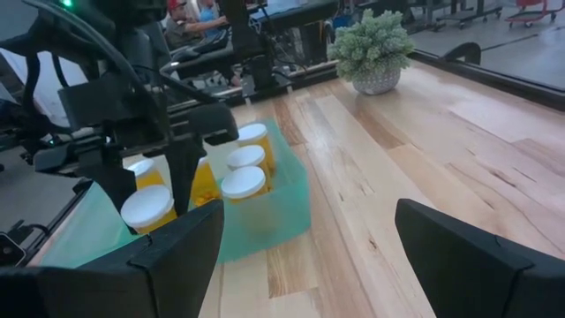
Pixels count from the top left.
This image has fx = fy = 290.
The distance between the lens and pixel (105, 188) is 0.260 m.
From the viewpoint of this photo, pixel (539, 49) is 2.800 m away.
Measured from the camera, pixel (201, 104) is 0.731 m away.
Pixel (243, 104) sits 0.720 m from the camera.
